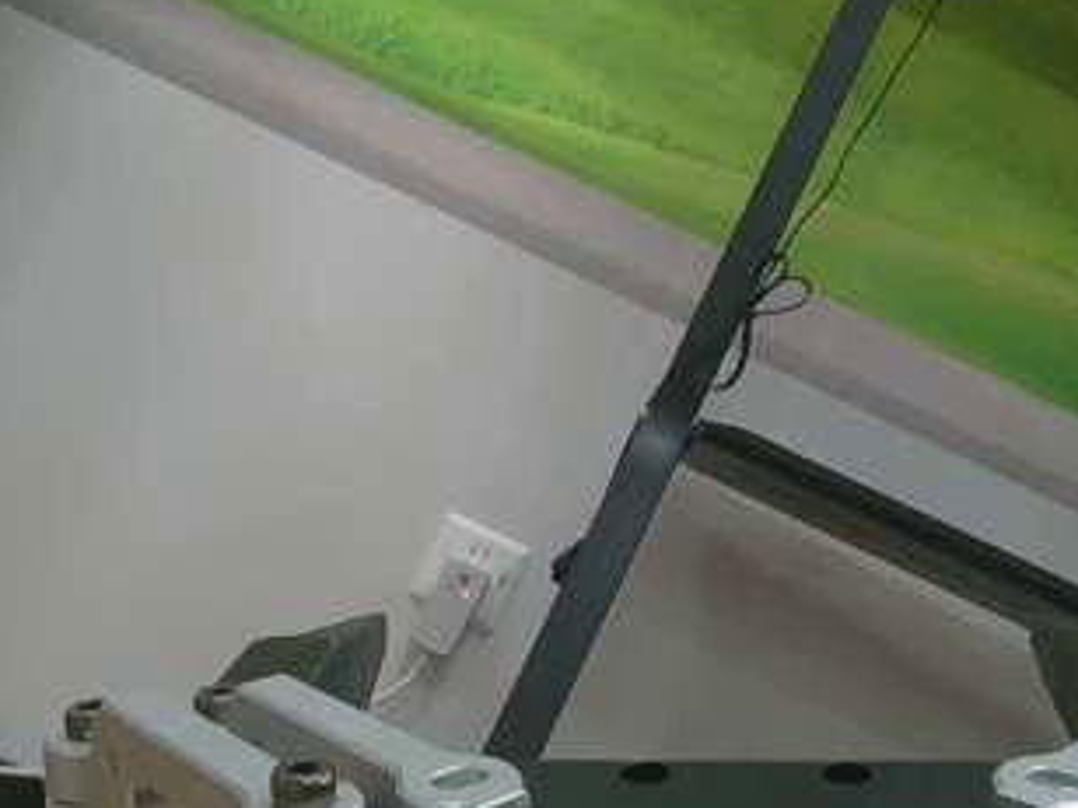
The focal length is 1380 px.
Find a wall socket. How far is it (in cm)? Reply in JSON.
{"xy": [470, 571], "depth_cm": 124.8}
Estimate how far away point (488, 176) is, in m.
1.326
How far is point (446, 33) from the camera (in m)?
1.342
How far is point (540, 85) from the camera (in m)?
1.341
